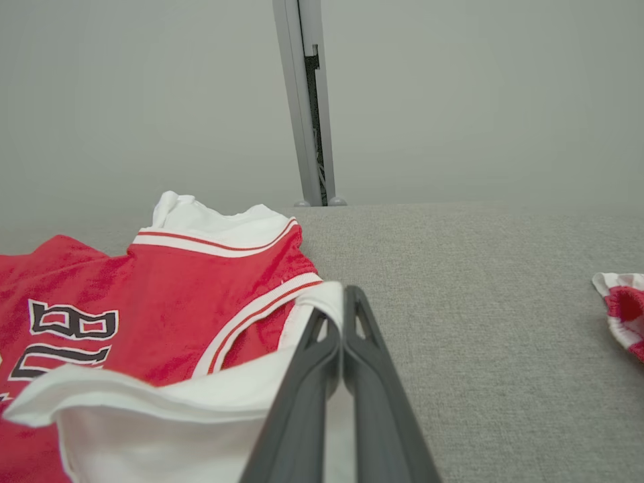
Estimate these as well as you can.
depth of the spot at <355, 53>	21.7 inches
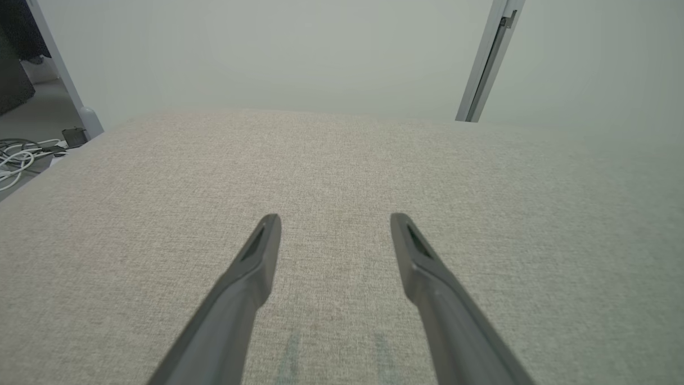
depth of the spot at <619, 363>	5.7 inches
